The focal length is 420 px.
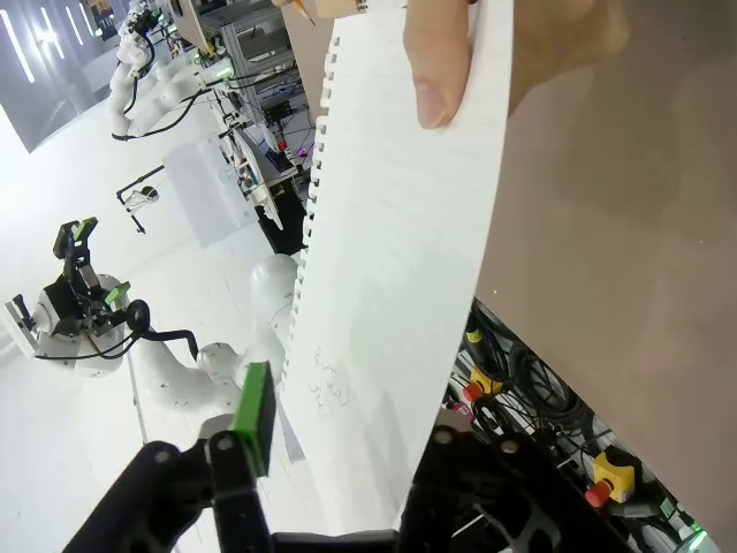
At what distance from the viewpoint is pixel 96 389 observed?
3.216 m

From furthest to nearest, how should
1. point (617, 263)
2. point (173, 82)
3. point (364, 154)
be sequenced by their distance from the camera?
point (173, 82) > point (617, 263) > point (364, 154)

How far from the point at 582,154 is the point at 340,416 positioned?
24.0cm

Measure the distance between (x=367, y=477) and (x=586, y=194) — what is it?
0.829 feet

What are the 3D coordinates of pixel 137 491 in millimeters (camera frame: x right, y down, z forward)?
(-54, 47, 78)

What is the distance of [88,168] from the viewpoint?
269.6 cm

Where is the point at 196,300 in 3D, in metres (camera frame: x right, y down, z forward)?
(-1.331, 0.103, 3.032)

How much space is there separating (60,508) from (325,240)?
12.770ft

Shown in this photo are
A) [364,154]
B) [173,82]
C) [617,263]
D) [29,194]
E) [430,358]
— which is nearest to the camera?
[430,358]

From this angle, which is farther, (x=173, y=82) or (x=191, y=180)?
(x=191, y=180)

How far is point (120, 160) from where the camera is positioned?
276.4cm

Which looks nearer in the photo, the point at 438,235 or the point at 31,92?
the point at 438,235

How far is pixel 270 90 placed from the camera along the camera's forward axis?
2.126 m

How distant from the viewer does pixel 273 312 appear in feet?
2.531

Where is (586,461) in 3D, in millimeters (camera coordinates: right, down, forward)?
(434, 349, 710)

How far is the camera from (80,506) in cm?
252.3

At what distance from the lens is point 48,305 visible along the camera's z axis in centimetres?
43.0

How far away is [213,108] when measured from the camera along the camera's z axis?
2684mm

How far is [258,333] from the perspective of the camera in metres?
0.851

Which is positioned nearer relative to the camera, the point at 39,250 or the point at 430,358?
the point at 430,358

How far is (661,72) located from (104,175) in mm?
3490

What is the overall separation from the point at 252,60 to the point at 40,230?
2.313 m

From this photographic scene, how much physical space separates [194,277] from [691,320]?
325.8cm
